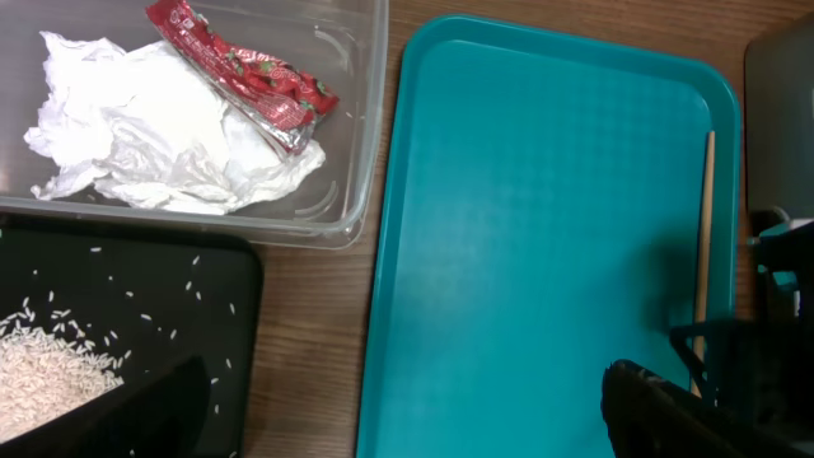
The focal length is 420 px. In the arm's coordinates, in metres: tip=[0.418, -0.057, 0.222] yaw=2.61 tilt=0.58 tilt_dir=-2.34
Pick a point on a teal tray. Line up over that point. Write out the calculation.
Teal tray: pixel (536, 286)
Going straight down, the gripper lands at: (359, 305)
Gap right in the picture ≈ 0.142 m
Gap up in the picture ≈ 0.014 m
Picture right, in the arm's axes = (cos(yaw), sin(yaw)) = (cos(2.61), sin(2.61)) = (-0.862, 0.507)
Picture up, in the arm's axes = (-sin(yaw), cos(yaw)) = (-0.507, -0.862)
Move = gap right × picture right + gap up × picture up = 0.142 × (-0.862, 0.507) + 0.014 × (-0.507, -0.862) = (-0.130, 0.060) m
Target = tip + move = (0.418, -0.057) + (-0.130, 0.060) = (0.288, 0.003) m
Distance to move = √((-0.130)² + 0.060²) = 0.143 m
Lined up to begin with (within 0.02 m)? 0.143 ≥ 0.02, so no
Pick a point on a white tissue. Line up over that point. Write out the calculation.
White tissue: pixel (143, 135)
Going straight down, the gripper lands at: (359, 305)
Gap right in the picture ≈ -0.150 m
Gap up in the picture ≈ 0.116 m
Picture right, in the arm's axes = (cos(yaw), sin(yaw)) = (cos(2.61), sin(2.61)) = (-0.862, 0.507)
Picture up, in the arm's axes = (-sin(yaw), cos(yaw)) = (-0.507, -0.862)
Move = gap right × picture right + gap up × picture up = -0.150 × (-0.862, 0.507) + 0.116 × (-0.507, -0.862) = (0.070, -0.176) m
Target = tip + move = (0.418, -0.057) + (0.070, -0.176) = (0.488, -0.233) m
Distance to move = √(0.070² + (-0.176)²) = 0.189 m
Lined up to begin with (within 0.02 m)? 0.189 ≥ 0.02, so no
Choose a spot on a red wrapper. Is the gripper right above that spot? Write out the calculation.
Red wrapper: pixel (284, 99)
Going straight down, the gripper lands at: (359, 305)
Gap right in the picture ≈ -0.056 m
Gap up in the picture ≈ 0.143 m
Picture right, in the arm's axes = (cos(yaw), sin(yaw)) = (cos(2.61), sin(2.61)) = (-0.862, 0.507)
Picture up, in the arm's axes = (-sin(yaw), cos(yaw)) = (-0.507, -0.862)
Move = gap right × picture right + gap up × picture up = -0.056 × (-0.862, 0.507) + 0.143 × (-0.507, -0.862) = (-0.024, -0.152) m
Target = tip + move = (0.418, -0.057) + (-0.024, -0.152) = (0.394, -0.209) m
Distance to move = √((-0.024)² + (-0.152)²) = 0.154 m
Lined up (within 0.02 m)? 0.154 ≥ 0.02, so no
